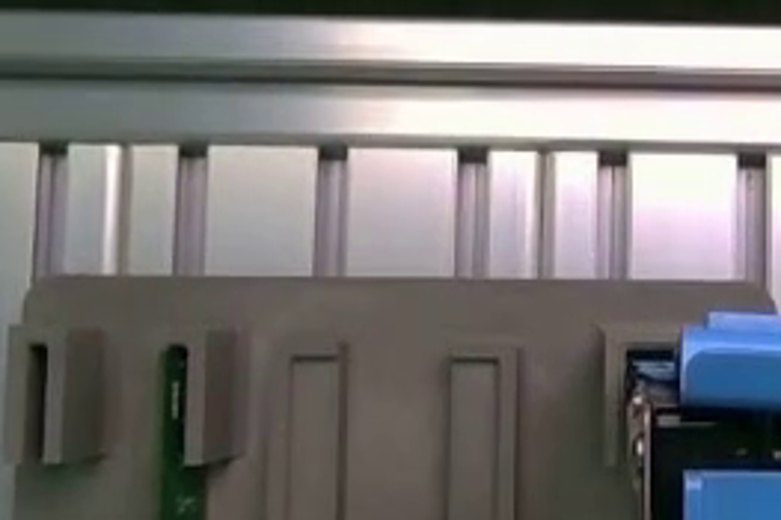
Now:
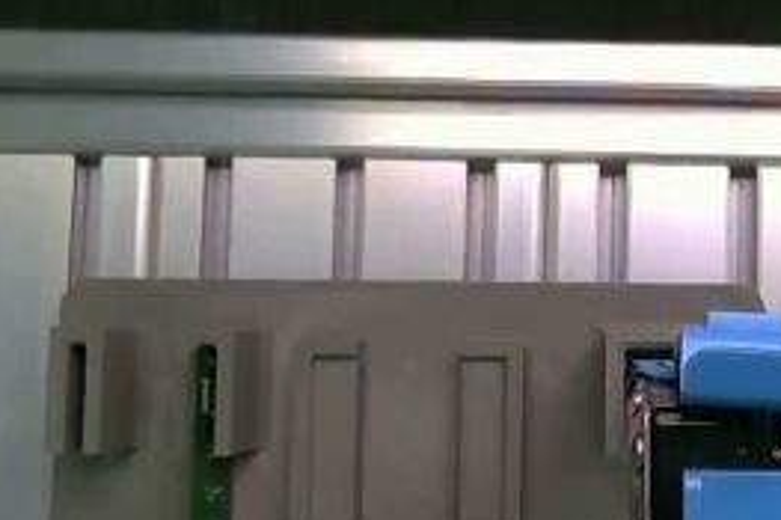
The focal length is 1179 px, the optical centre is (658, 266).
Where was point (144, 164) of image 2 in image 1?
[113, 154]
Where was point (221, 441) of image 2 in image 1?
[192, 448]
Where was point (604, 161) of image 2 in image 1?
[604, 150]
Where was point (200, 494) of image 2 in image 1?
[170, 506]
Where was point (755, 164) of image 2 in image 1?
[765, 153]
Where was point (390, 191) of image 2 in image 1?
[376, 182]
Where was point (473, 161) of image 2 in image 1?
[465, 150]
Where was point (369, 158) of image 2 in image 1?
[354, 147]
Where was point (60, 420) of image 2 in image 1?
[20, 426]
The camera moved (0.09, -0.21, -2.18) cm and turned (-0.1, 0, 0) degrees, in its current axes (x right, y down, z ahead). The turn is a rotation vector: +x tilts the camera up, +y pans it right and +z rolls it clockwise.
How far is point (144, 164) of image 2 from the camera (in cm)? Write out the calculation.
In image 1: (113, 154)
Lens distortion: small
Without the rotation = (113, 154) rotated by (0.1, 0, 0) degrees = (113, 152)
Disparity in x = 113 - 144 = -31 px
Pixels from centre = 113 - 658 = -545 px
Depth = (focal length · move right - pixels from centre · move ahead) / disparity = (1179 · 0.09 - (-545) · (-2.18)) / (-31) = (106.11 - 1188.1) / (-31) = -1081.99 / (-31) = 34.9 cm
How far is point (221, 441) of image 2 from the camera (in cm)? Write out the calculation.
In image 1: (192, 448)
Lens distortion: small
Without the rotation = (192, 448) rotated by (0.1, 0, 0) degrees = (192, 446)
Disparity in x = 192 - 221 = -29 px
Pixels from centre = 192 - 658 = -466 px
Depth = (focal length · move right - pixels from centre · move ahead) / disparity = (1179 · 0.09 - (-466) · (-2.18)) / (-29) = (106.11 - 1015.88) / (-29) = -909.77 / (-29) = 31.4 cm
